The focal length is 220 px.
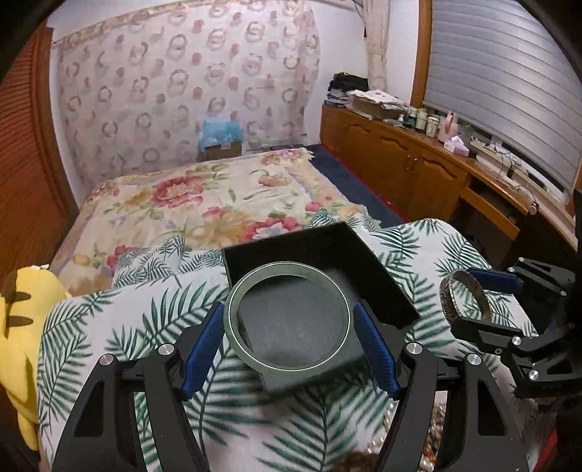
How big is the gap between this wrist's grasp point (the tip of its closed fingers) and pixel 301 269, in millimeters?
23

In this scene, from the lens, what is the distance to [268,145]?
1.894 meters

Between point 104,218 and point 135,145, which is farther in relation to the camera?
point 135,145

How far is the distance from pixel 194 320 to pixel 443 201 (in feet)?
4.429

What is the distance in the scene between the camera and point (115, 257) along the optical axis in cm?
58.3

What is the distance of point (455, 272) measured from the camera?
0.136m

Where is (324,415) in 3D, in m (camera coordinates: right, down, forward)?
(0.027, 0.134, 0.140)

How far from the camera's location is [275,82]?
1.526m

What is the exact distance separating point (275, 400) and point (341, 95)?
2153 millimetres

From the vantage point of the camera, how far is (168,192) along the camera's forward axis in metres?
0.912

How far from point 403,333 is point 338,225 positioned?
4.85 inches

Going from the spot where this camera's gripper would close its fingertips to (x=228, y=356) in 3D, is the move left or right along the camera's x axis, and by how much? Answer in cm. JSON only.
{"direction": "left", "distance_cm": 5.4}

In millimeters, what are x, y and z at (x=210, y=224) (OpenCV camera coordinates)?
(-275, -76, 728)

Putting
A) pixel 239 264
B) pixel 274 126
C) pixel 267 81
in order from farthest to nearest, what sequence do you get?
pixel 274 126
pixel 267 81
pixel 239 264

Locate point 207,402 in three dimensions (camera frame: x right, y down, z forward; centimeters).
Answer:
(-6.8, 12.6, 14.1)

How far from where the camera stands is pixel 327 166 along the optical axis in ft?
3.771

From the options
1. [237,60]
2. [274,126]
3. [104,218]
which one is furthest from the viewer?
[274,126]

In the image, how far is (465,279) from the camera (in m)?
0.142

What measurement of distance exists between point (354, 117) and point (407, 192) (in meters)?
0.779

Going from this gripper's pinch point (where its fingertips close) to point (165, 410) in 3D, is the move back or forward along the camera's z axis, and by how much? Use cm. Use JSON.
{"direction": "back", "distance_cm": 8.7}

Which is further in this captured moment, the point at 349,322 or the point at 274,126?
the point at 274,126

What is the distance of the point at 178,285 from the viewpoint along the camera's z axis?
218 mm

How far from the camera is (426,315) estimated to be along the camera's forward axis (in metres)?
0.209

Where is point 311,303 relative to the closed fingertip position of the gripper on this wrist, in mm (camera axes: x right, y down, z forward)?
(21, 21, 86)

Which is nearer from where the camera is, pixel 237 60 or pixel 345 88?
pixel 237 60

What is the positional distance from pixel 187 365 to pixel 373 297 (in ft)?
0.575

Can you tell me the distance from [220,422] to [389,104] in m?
1.800
